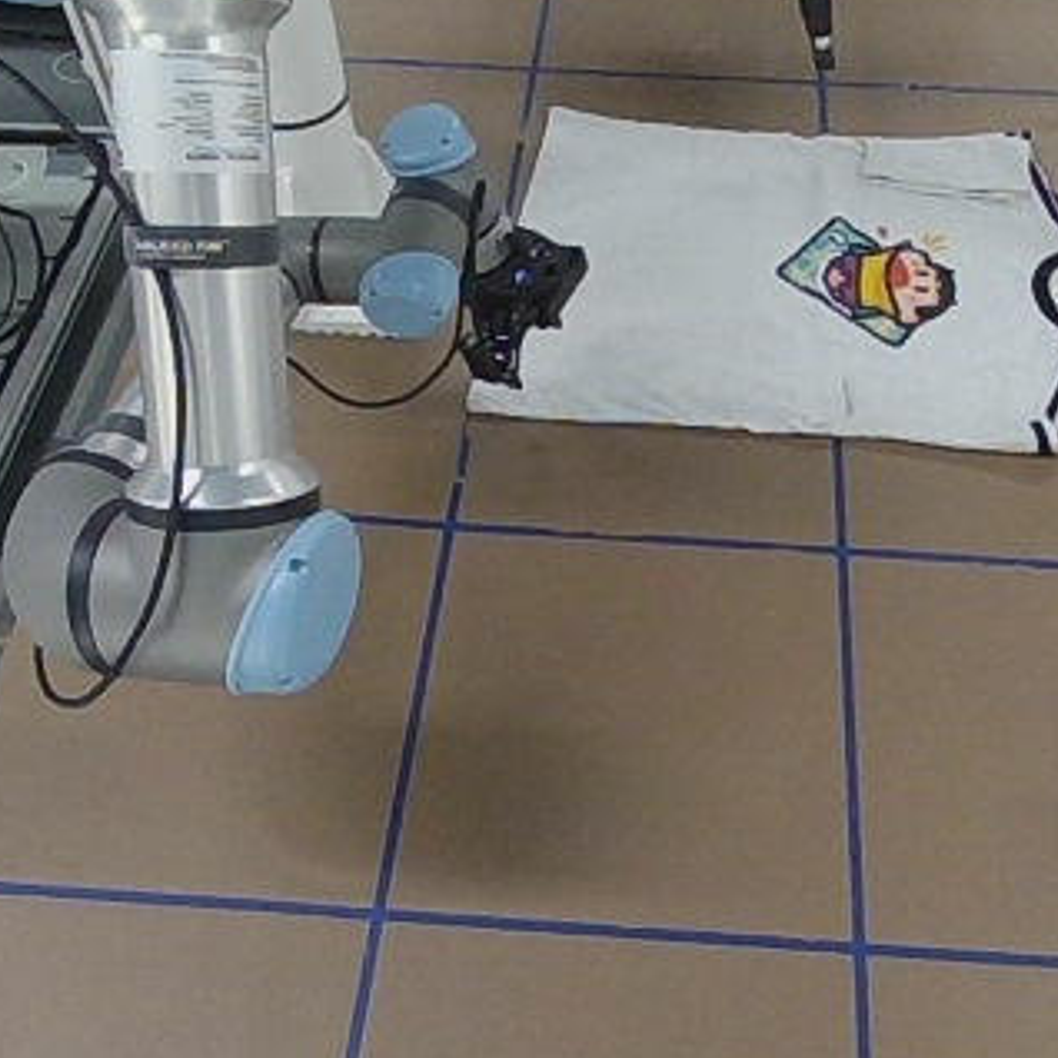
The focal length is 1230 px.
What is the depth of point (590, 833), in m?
1.060
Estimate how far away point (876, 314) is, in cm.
143.3
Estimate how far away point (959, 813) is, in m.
1.073
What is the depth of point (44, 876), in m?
1.037
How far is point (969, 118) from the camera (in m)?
1.643
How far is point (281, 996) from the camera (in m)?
0.982
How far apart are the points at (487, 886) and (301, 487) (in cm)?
43.7
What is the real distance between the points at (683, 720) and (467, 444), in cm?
39.8
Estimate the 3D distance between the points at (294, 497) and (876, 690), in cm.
61.8
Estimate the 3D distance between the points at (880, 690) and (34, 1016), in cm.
76.7
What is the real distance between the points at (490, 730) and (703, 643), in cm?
21.8
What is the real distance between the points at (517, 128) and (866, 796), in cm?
102.2
